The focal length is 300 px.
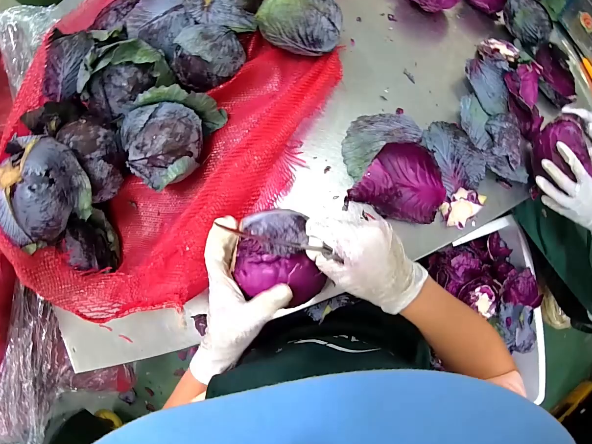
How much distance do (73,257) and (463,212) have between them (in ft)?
1.939

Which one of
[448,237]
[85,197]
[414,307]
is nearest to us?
[414,307]

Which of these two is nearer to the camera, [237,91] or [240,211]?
[240,211]

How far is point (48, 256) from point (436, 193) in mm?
570

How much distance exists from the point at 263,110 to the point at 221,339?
34.3 centimetres

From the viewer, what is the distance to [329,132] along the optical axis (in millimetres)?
469

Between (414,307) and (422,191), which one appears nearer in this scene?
(414,307)

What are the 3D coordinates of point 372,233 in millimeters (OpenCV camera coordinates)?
(73, 10, 278)

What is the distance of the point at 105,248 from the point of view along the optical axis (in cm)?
43.8

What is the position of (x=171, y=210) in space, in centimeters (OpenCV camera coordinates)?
(-20.8, -2.0, 47.5)

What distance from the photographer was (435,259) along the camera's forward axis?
63.1 centimetres

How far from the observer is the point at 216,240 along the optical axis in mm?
331

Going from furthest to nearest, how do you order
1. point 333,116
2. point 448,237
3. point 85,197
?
1. point 333,116
2. point 448,237
3. point 85,197

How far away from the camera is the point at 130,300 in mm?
389

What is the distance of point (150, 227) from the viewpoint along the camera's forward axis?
1.554 ft

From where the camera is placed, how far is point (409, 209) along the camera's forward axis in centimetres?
42.7

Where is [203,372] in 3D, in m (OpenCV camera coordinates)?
(-0.108, 0.183, 0.319)

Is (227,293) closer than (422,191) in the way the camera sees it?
Yes

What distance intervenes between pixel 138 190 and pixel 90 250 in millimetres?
140

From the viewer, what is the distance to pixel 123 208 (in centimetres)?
47.9

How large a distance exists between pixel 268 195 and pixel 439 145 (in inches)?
10.59

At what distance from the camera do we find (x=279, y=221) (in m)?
0.335

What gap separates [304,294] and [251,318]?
0.220 ft
